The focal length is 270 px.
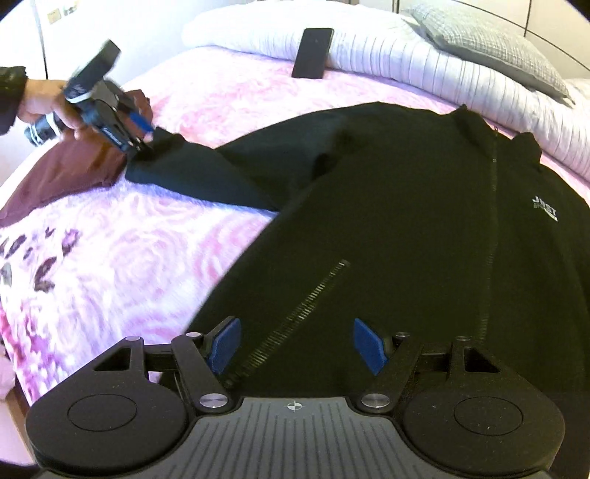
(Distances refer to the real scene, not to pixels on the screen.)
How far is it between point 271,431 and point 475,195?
35.4 centimetres

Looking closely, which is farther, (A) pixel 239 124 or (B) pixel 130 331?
(A) pixel 239 124

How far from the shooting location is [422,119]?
0.374 m

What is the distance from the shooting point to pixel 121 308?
0.789 ft

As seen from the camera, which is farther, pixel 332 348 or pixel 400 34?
pixel 400 34

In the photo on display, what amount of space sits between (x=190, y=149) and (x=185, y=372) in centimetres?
33.7

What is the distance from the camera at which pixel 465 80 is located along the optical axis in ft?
1.275

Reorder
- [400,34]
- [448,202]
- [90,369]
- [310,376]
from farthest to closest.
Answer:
[400,34], [448,202], [310,376], [90,369]

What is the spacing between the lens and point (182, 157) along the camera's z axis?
1.077ft

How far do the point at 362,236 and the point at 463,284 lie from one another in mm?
111

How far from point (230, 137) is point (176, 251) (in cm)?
23.5

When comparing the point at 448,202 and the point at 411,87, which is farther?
the point at 411,87

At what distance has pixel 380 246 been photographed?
24.8cm

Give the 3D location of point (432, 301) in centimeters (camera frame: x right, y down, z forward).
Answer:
(12.6, 4.1, 21.6)

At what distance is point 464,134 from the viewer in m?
0.353

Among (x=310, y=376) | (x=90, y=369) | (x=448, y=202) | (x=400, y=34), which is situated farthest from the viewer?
(x=400, y=34)

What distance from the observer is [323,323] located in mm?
211

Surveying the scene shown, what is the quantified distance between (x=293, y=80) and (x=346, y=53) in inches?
5.74

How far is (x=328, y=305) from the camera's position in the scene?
219 mm

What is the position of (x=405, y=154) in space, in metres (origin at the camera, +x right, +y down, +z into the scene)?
(0.154, -0.131, 0.323)

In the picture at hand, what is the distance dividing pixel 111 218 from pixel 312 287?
28.6cm

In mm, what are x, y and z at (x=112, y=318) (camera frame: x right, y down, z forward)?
(-180, 66, 234)

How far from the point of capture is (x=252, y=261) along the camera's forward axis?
0.244 meters
